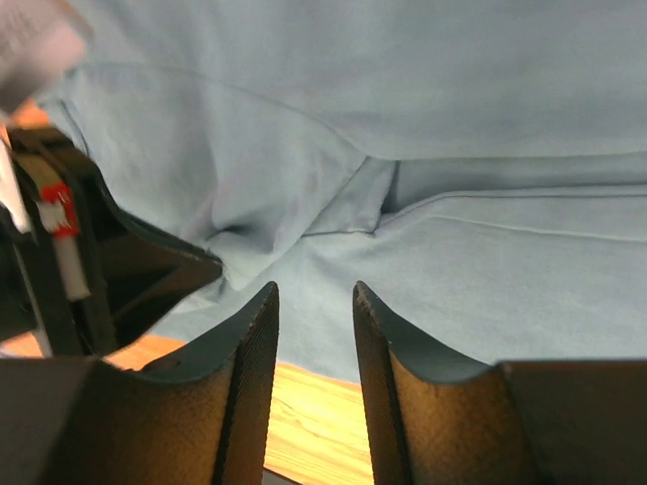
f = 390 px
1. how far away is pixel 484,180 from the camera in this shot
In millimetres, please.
176 mm
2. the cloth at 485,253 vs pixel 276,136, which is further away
pixel 276,136
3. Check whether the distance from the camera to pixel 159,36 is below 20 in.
yep
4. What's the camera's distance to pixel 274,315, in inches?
5.0 in
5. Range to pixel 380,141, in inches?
7.6 in
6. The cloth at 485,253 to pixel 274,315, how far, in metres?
0.113 m
